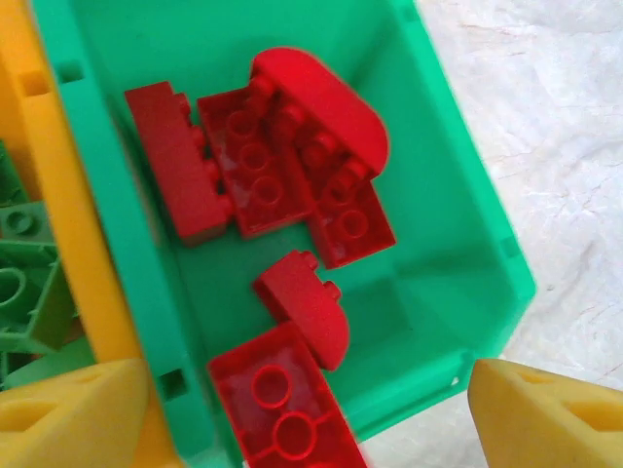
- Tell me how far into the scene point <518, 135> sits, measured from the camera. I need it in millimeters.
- 234 mm
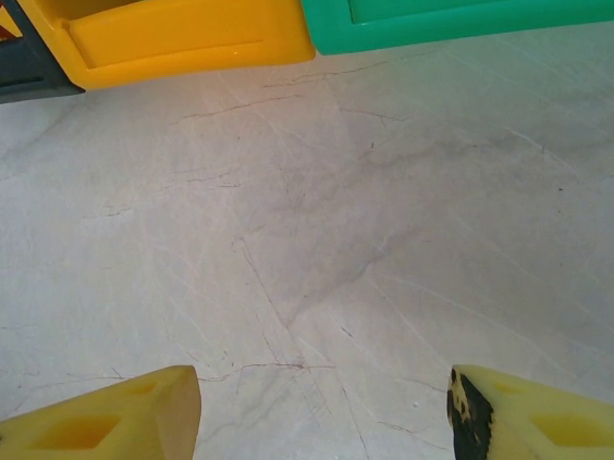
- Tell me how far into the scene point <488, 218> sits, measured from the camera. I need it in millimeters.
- 142 mm
